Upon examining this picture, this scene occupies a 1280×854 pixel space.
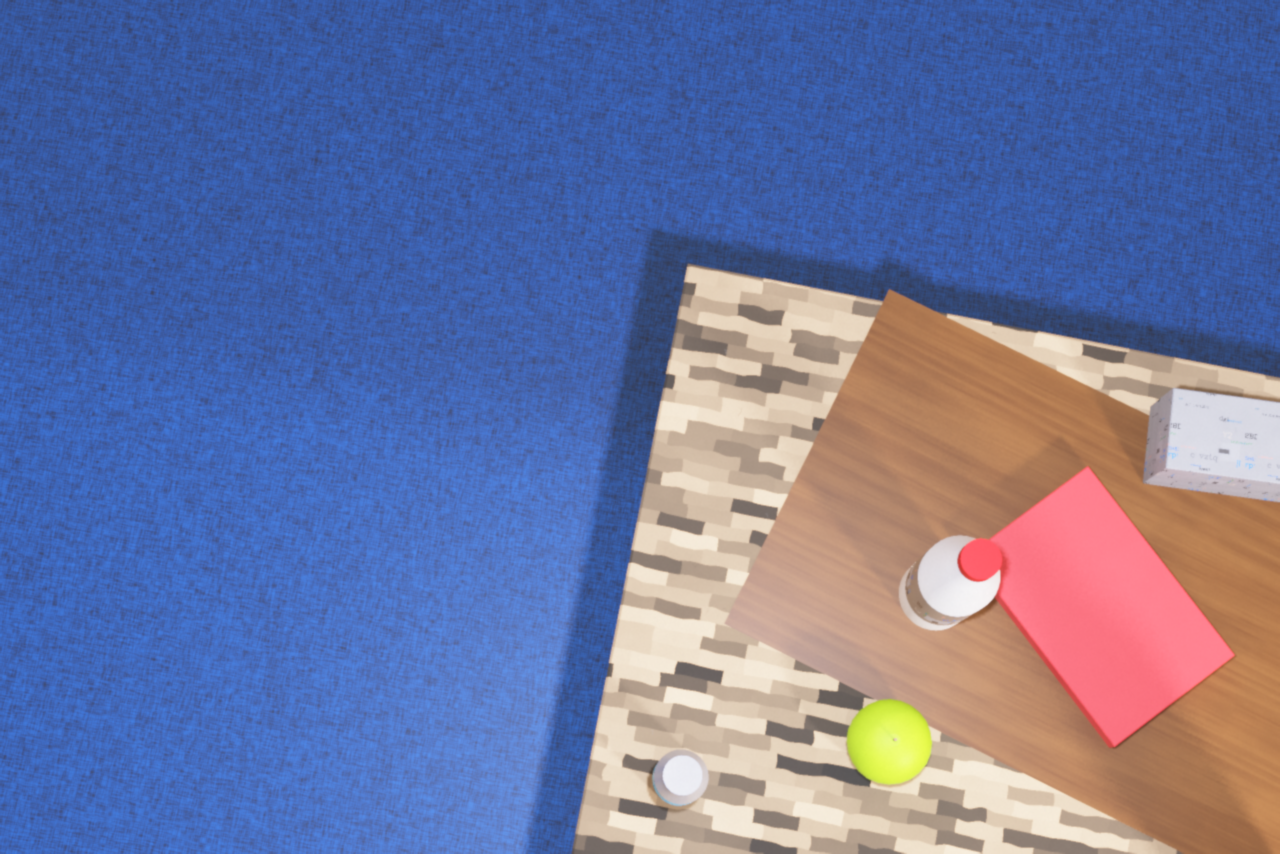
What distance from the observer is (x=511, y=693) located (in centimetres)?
245.2

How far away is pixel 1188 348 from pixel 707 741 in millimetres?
992

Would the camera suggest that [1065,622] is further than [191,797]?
No

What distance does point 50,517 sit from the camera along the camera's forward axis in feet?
8.139

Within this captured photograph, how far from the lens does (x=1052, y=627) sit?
1.805 m

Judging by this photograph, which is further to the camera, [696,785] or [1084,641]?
[1084,641]

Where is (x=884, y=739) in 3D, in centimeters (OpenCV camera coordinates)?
(19.3, 24.7, 174.6)

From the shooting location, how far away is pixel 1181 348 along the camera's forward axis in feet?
8.318

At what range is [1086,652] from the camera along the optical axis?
1.802m

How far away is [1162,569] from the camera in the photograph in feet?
5.955

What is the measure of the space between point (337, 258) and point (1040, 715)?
3.553 feet

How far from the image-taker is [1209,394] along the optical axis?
70.21 inches

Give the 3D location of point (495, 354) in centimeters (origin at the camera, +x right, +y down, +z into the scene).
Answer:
(-16.5, -8.3, 252.2)

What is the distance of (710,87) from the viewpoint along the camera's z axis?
2585mm

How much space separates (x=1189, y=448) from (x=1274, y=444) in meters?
0.069

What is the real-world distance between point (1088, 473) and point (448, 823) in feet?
3.026

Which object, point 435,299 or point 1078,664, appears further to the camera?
point 435,299

